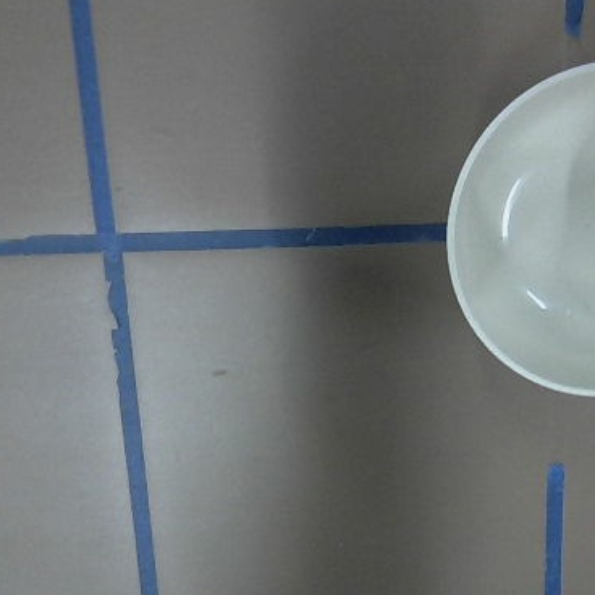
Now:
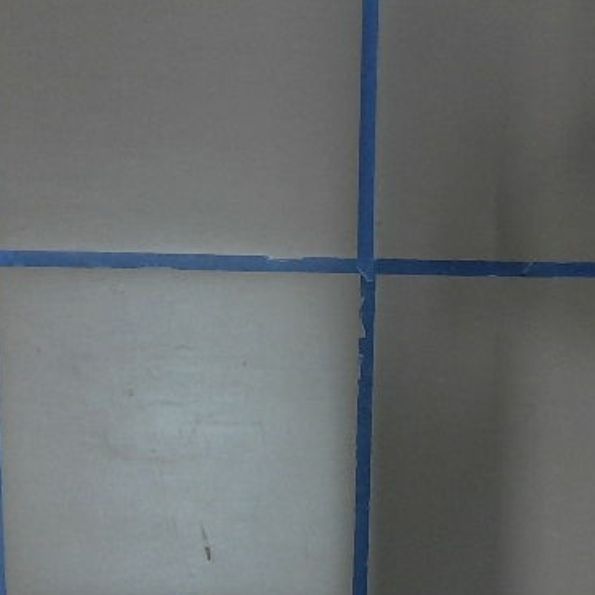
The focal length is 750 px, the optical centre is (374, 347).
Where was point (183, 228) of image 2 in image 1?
out of view
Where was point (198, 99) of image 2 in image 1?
out of view
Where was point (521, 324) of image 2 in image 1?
[309, 303]
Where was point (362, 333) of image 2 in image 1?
[115, 324]
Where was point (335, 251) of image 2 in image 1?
[68, 227]
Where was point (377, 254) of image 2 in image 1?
[120, 228]
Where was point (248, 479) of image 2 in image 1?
[1, 500]
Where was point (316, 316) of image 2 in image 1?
[54, 306]
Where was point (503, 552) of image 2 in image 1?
[314, 565]
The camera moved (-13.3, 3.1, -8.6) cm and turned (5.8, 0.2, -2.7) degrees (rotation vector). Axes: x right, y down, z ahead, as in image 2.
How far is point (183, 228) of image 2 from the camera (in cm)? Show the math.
Match in image 1: out of view, so can't triangulate
Estimated depth ≈ 46.9 cm
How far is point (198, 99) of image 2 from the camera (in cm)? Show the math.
Match in image 1: out of view, so can't triangulate
Estimated depth ≈ 45.9 cm
